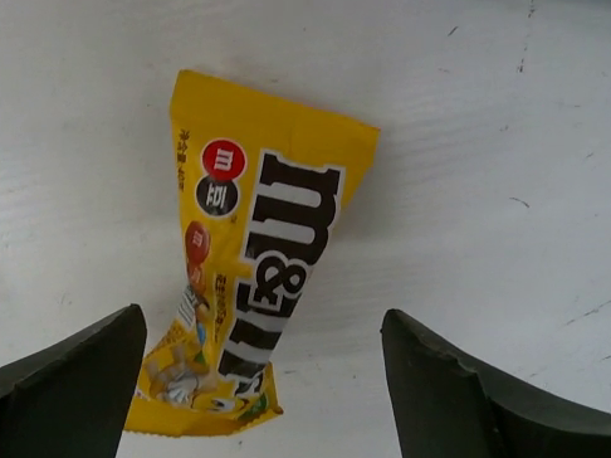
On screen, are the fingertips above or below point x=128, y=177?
The fingertips appear below point x=128, y=177 in the image.
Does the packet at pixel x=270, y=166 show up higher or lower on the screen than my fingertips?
The packet at pixel x=270, y=166 is higher in the photo.
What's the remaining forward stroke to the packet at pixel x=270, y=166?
3.6 cm or so.
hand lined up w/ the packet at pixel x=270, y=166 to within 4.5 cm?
yes
